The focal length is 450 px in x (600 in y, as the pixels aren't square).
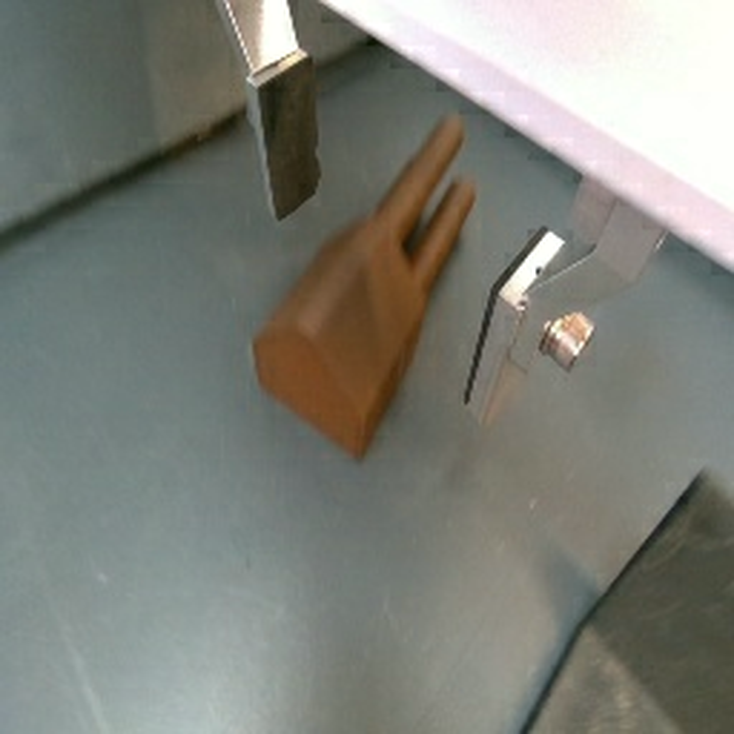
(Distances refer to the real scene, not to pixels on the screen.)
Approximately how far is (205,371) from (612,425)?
0.462 ft

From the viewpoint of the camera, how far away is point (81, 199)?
0.598ft

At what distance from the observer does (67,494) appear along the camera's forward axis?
0.13 metres

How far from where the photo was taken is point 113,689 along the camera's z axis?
11.0 cm

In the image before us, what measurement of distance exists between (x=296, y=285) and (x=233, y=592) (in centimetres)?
6.8

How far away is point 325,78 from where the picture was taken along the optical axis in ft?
0.78

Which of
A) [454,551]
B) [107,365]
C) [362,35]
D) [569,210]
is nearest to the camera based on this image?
[454,551]

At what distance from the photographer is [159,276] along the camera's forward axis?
171 mm

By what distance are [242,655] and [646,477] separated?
0.13 metres

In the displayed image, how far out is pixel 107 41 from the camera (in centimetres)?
17.9

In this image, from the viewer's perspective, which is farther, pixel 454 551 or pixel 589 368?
pixel 589 368

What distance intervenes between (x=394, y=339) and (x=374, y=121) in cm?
12.5

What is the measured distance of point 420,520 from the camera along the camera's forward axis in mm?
134

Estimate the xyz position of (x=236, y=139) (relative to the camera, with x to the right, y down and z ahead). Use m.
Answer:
(-0.058, -0.082, 0.213)

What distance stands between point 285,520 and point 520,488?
0.07 metres

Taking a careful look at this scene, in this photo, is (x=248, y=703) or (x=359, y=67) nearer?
(x=248, y=703)

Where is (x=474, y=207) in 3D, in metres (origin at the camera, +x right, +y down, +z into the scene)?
(0.052, -0.054, 0.200)

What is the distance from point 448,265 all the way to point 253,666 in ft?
0.42

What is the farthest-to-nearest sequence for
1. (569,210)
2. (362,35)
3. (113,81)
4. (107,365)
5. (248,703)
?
(362,35) → (569,210) → (113,81) → (107,365) → (248,703)

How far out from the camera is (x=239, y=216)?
189mm

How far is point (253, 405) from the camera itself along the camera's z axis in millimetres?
149

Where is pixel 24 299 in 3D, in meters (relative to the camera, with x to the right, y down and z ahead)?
(-0.123, -0.019, 0.162)

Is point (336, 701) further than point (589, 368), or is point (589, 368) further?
point (589, 368)
